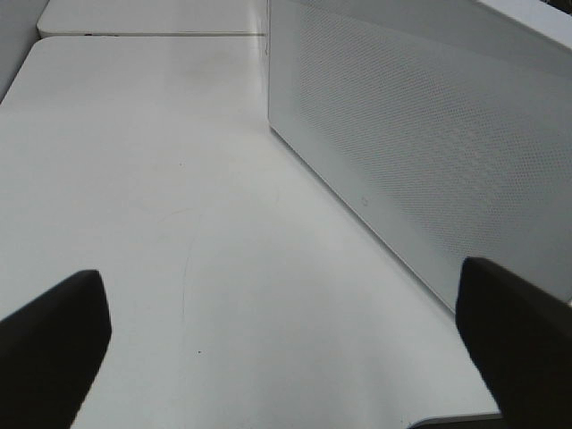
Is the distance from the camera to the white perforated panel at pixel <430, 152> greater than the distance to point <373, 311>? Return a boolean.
false
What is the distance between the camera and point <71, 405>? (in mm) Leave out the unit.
102
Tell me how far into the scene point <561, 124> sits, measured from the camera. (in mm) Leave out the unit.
242
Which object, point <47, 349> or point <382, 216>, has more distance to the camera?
point <382, 216>
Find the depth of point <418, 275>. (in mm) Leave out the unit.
417
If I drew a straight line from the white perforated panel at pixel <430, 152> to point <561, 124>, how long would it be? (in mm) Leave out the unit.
99
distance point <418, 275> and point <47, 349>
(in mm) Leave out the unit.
371
